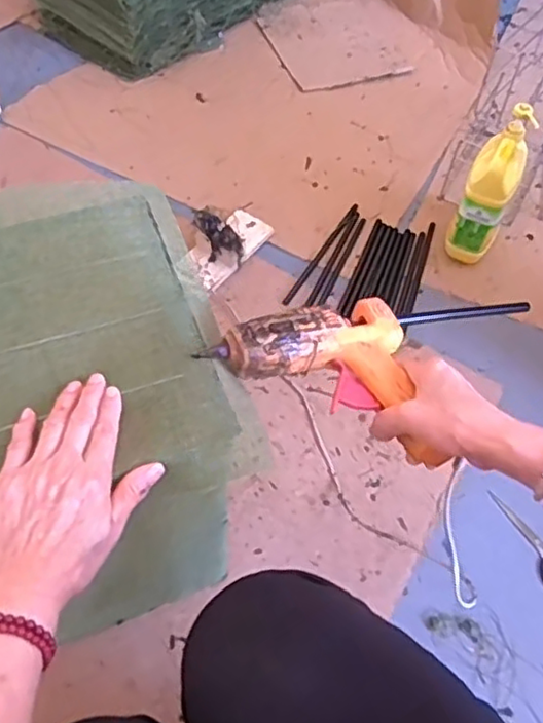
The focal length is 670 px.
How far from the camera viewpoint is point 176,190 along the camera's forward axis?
120.6 centimetres

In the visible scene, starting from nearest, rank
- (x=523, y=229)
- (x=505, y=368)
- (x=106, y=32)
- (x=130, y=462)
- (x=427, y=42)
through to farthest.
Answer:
1. (x=130, y=462)
2. (x=505, y=368)
3. (x=523, y=229)
4. (x=106, y=32)
5. (x=427, y=42)

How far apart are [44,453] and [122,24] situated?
1.11 meters

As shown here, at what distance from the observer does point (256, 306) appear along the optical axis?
1.08m

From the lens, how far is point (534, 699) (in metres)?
0.80

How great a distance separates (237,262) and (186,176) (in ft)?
0.83

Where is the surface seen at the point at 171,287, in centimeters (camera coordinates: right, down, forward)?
(-8.7, -6.5, 57.2)

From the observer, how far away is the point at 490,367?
40.52 inches

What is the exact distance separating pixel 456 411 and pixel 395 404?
0.06 m

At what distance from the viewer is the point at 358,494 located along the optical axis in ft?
3.00

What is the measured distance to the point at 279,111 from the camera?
52.61 inches

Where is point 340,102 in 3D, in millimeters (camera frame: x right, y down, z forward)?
(145, -543, 1353)

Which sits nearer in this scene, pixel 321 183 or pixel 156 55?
pixel 321 183

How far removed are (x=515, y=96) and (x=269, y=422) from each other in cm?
86.0

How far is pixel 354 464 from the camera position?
0.94 metres

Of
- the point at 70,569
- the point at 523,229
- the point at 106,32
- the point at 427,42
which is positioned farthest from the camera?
the point at 427,42

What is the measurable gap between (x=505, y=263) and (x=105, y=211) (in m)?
0.79

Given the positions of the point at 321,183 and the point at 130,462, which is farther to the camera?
the point at 321,183

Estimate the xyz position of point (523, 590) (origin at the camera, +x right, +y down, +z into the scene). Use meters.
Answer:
(0.314, 0.283, 0.860)

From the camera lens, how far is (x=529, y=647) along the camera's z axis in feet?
2.72

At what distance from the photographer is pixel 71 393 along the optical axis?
50.9 centimetres

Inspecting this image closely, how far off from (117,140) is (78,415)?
0.92 m

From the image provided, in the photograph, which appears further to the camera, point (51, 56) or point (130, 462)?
point (51, 56)
